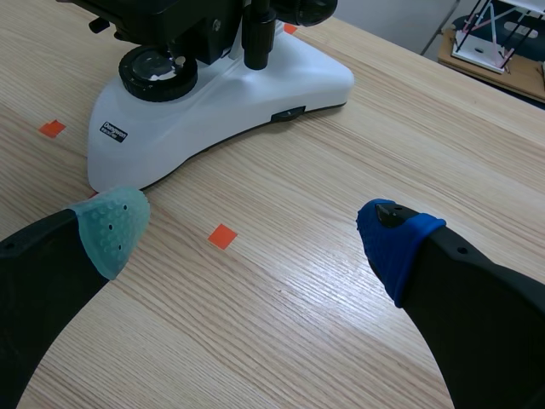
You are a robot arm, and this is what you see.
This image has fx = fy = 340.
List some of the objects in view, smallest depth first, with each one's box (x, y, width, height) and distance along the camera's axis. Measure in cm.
white microscope: [72, 0, 282, 192], 29.9 cm
orange tape square: [209, 224, 29, 26], 30.1 cm
orange tape square: [39, 119, 27, 20], 33.7 cm
white metal stand: [451, 0, 94, 73], 98.2 cm

